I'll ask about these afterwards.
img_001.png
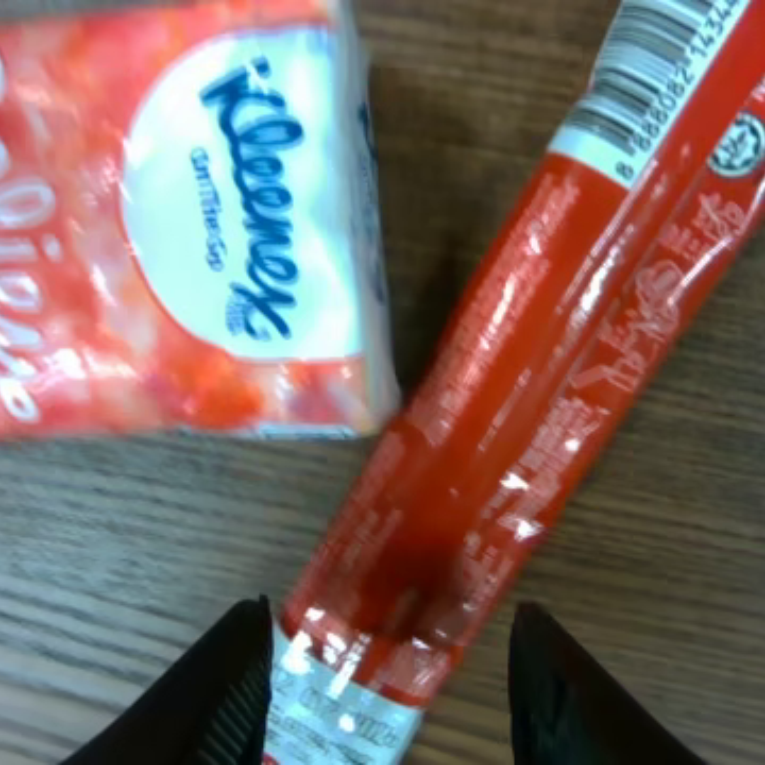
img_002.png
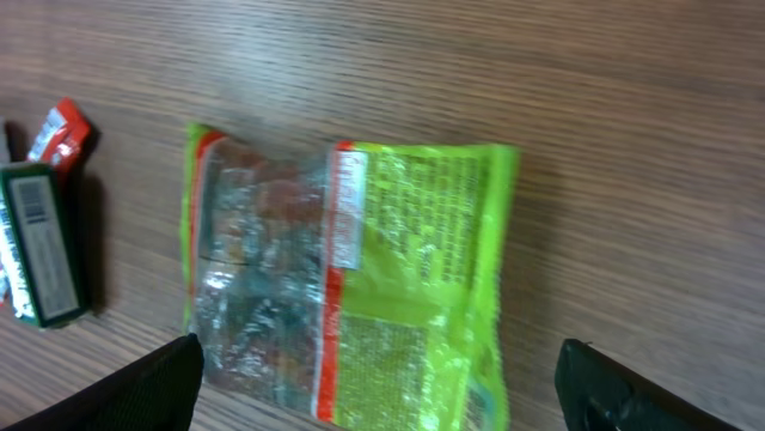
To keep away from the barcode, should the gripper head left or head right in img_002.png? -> right
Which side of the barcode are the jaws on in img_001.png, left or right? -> left
